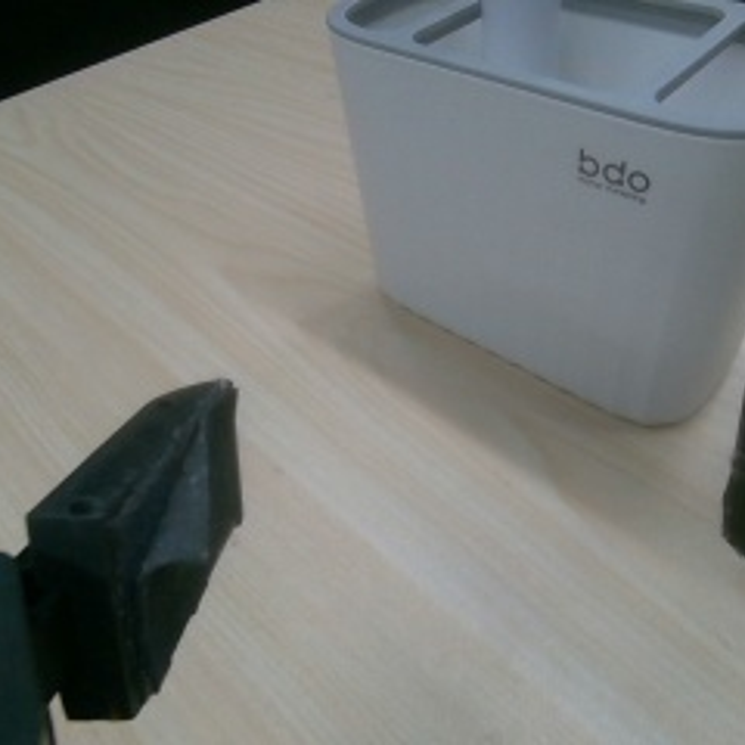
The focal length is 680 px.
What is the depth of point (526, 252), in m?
0.212
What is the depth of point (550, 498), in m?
0.221
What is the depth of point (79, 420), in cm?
25.6
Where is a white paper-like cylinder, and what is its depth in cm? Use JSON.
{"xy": [529, 35], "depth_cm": 20.7}
